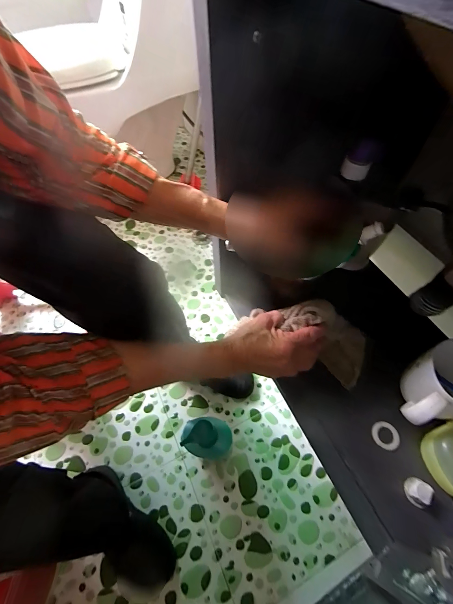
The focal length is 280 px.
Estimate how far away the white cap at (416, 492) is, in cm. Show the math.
Edges: (419, 478), (419, 508)
Actual span ≈ 3.6 cm
Span in pixels = 508 - 478 = 30 px
Distance from the camera = focal length × actual span / span in pixels = 280 × 3.6 / 30 = 33.6 cm
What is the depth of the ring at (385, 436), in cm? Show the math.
Edges: (385, 421), (385, 450)
Actual span ≈ 3.9 cm
Span in pixels = 450 - 421 = 29 px
Distance from the camera = focal length × actual span / span in pixels = 280 × 3.9 / 29 = 37.7 cm
